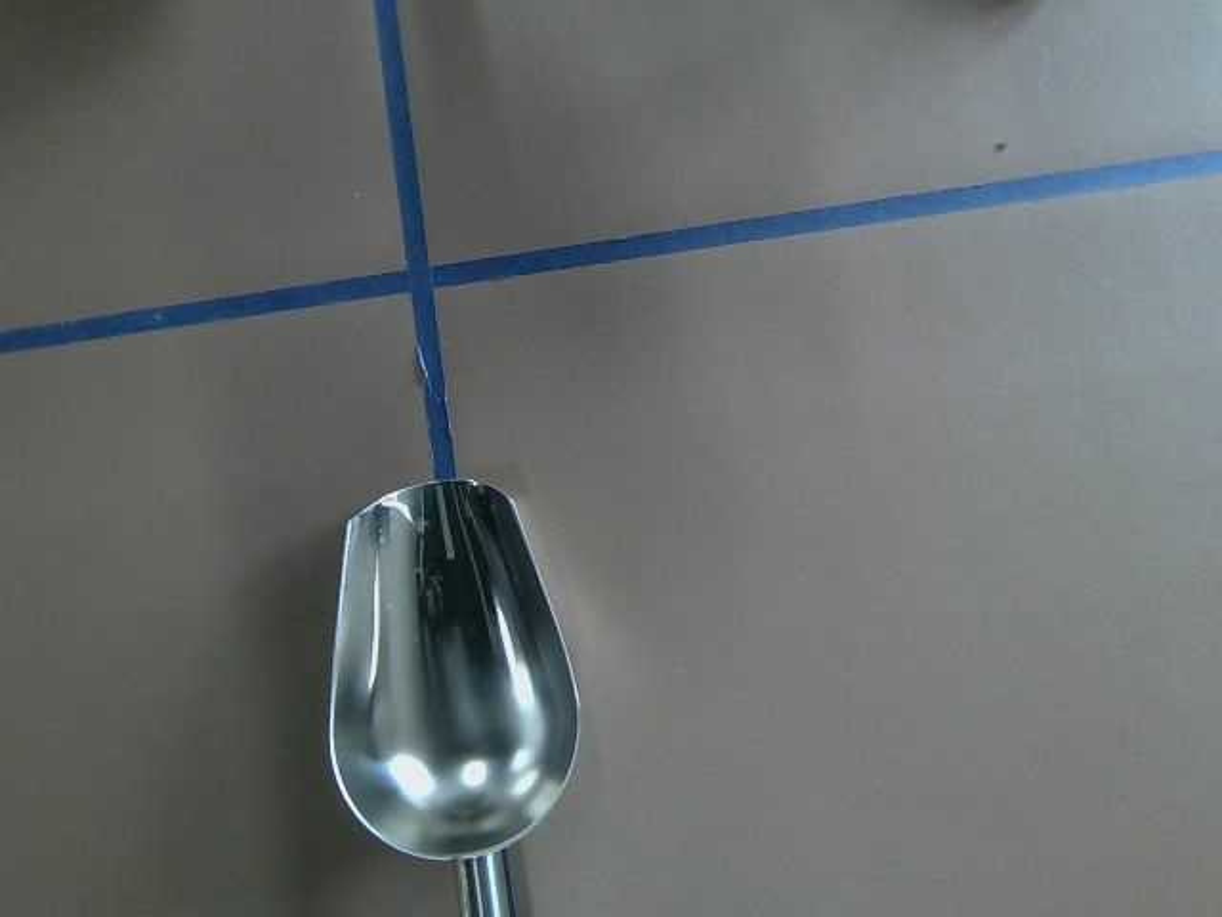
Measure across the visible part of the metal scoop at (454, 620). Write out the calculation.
Physical span ≈ 14.7 cm
Edges: (454, 480), (454, 858)
Apparent span = 858 - 480 = 378 px
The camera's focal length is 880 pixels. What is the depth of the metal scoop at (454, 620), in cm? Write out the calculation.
Depth = focal length * physical span / apparent span = 880 * 14.7 / 378 = 34.2 cm
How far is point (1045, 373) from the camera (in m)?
0.378
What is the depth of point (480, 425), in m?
0.385
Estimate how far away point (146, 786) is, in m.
0.385
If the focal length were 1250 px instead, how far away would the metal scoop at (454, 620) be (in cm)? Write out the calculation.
Depth = focal length * physical span / apparent span = 1250 * 14.7 / 378 = 48.6 cm
